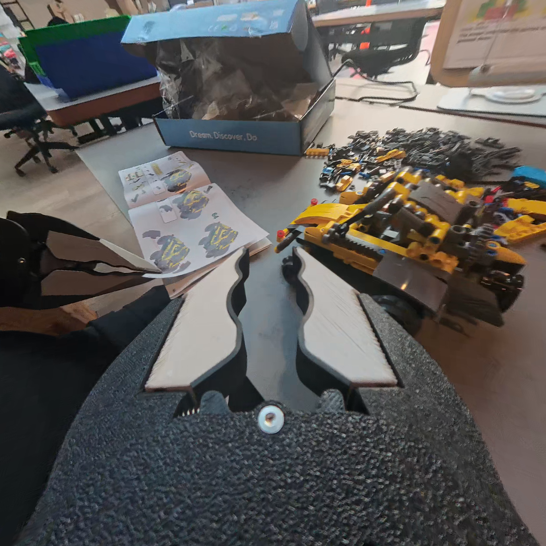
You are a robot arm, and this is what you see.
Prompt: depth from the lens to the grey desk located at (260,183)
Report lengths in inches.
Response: About 14.4 inches

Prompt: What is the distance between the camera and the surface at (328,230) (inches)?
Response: About 6.9 inches

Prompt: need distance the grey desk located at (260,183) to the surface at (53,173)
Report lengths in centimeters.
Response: About 316.6 centimeters

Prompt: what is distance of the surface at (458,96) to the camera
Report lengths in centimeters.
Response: About 48.8 centimeters

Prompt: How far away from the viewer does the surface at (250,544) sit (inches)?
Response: About 1.4 inches

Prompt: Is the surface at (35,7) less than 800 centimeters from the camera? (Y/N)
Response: Y

